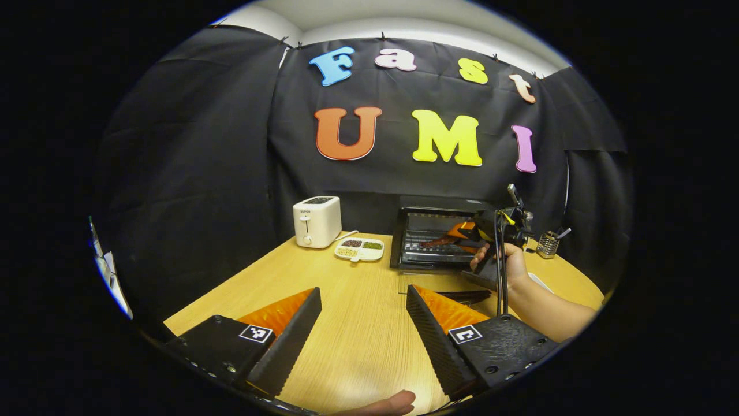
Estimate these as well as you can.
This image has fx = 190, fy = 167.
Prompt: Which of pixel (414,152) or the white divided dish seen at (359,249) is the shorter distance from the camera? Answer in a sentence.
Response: Weighing pixel (414,152) against the white divided dish seen at (359,249) for camera distance, the nearer is the white divided dish seen at (359,249).

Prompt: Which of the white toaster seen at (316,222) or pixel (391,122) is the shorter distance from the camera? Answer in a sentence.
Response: Weighing the white toaster seen at (316,222) against pixel (391,122) for camera distance, the nearer is the white toaster seen at (316,222).

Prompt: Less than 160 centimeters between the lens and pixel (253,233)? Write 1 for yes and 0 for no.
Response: 1

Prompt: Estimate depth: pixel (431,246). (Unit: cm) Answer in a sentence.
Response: From the viewpoint of this photo, pixel (431,246) is 50 centimeters away.

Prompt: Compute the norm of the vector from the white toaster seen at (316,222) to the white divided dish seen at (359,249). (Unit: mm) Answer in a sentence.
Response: The estimated distance from the white divided dish seen at (359,249) to the white toaster seen at (316,222) is 161 millimeters.

